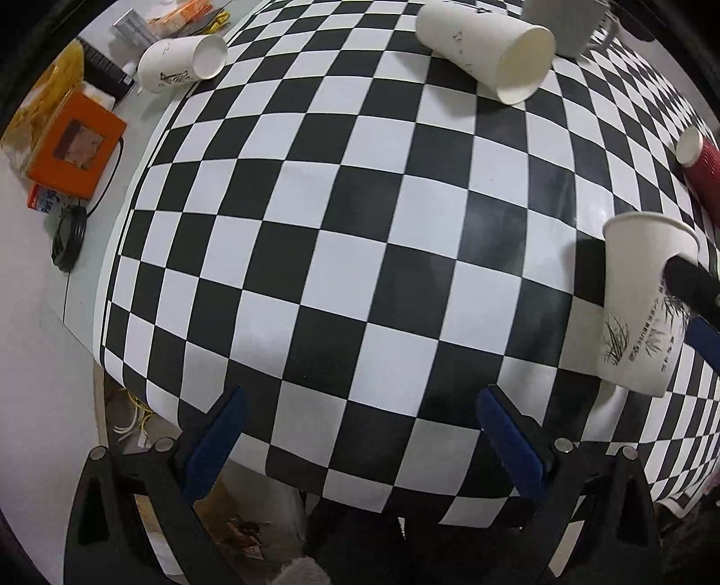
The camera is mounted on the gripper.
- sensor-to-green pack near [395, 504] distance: not in view
- the spot at pixel [143, 381] depth value: 198mm
- checkered table pixel: [341, 251]
- depth to the spot at pixel [242, 335]: 183mm
